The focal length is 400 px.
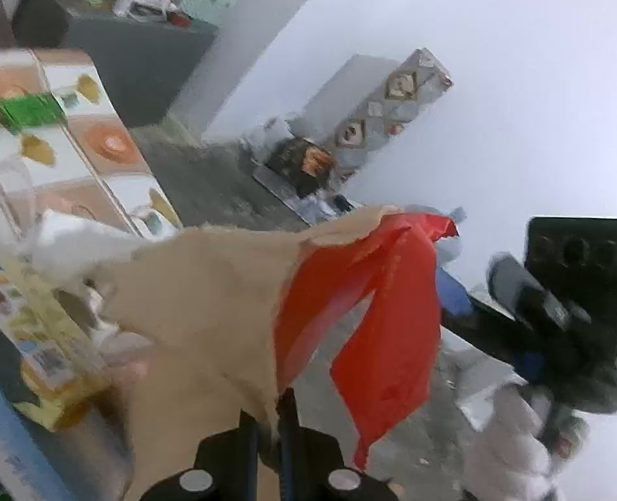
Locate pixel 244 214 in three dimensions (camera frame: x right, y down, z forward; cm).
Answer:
(-21.4, -12.3, 134.3)

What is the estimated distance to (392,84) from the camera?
1442mm

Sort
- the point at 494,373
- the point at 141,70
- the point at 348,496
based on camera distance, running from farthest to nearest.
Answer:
1. the point at 494,373
2. the point at 141,70
3. the point at 348,496

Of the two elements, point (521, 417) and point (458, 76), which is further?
point (458, 76)

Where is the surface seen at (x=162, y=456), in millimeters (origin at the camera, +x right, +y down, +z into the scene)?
(-54, 77, 128)

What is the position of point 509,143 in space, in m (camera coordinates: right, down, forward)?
(0.850, -0.473, 1.487)

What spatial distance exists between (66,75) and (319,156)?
115.0 centimetres

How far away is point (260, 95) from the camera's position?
4.823 ft

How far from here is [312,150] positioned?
147.9cm

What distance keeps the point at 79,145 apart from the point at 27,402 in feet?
1.01

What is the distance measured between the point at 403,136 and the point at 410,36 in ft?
1.53

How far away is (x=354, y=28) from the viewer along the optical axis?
1.44 meters

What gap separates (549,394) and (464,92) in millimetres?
1603

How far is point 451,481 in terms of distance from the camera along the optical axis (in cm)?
123.7

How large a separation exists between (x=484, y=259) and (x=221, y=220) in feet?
3.77

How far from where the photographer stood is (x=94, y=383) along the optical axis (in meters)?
0.16

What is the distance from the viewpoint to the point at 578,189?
1.42m

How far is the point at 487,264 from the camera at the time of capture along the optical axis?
1.66 metres

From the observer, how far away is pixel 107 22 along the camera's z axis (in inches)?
30.06

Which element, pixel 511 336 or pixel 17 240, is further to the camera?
pixel 17 240

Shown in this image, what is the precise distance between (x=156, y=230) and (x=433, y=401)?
1.44m

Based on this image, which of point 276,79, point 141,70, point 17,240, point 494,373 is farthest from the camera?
point 494,373

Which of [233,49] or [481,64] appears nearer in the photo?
[233,49]
